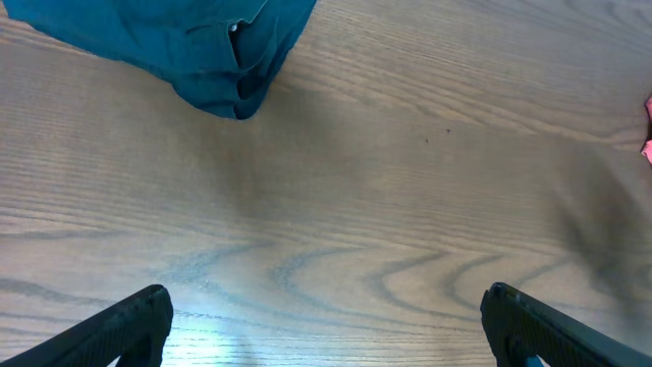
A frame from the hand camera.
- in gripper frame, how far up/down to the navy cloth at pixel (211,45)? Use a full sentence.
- The gripper's vertical error to the navy cloth at pixel (211,45), expressed in its own frame, is 5.4 cm up.
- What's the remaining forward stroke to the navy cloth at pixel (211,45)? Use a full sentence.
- The axial distance from the jaws to the navy cloth at pixel (211,45) is 25.0 cm.
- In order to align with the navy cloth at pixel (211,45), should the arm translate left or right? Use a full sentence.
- To line up with the navy cloth at pixel (211,45), the gripper must shift left.
